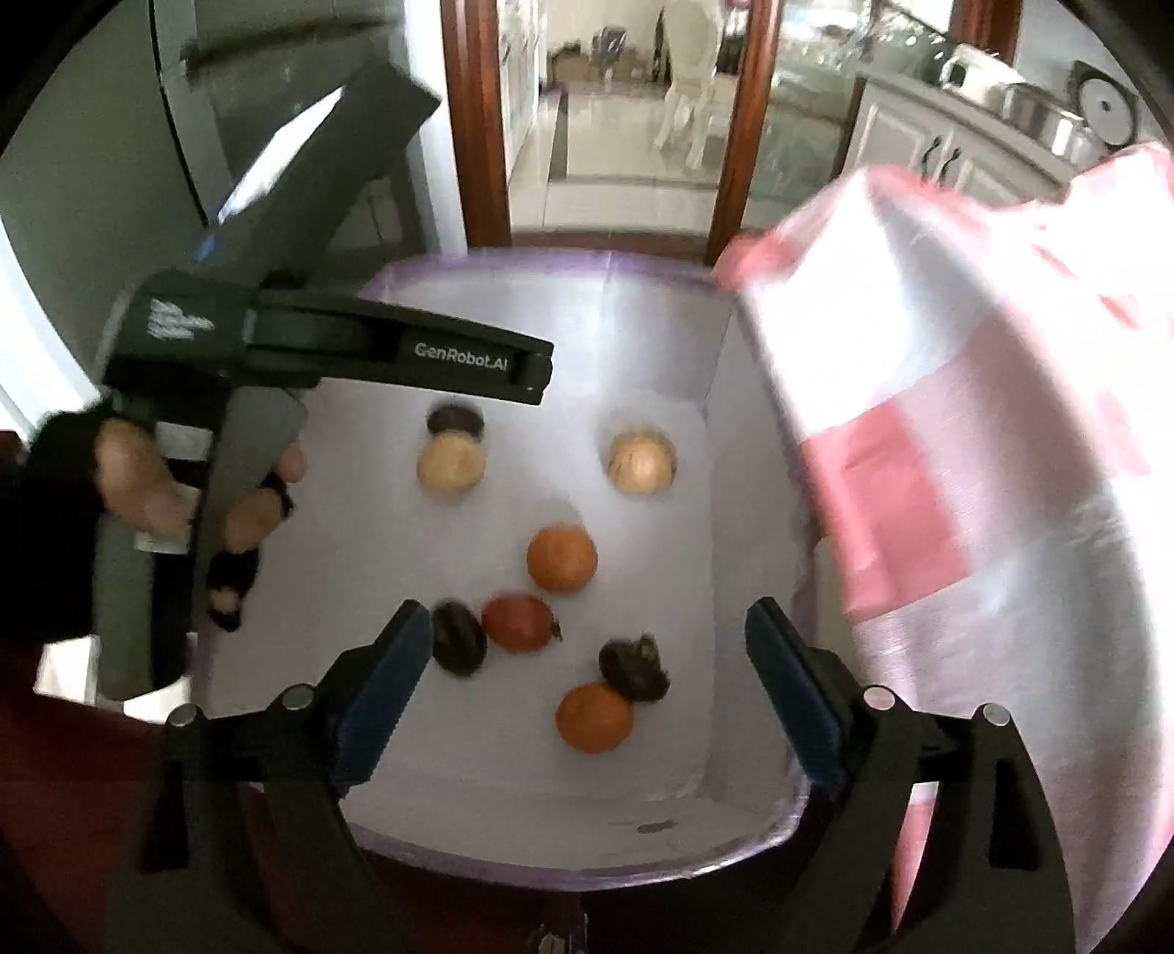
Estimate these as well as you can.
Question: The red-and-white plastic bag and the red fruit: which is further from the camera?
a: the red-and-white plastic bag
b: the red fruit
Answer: b

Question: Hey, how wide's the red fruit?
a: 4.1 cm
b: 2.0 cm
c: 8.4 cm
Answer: a

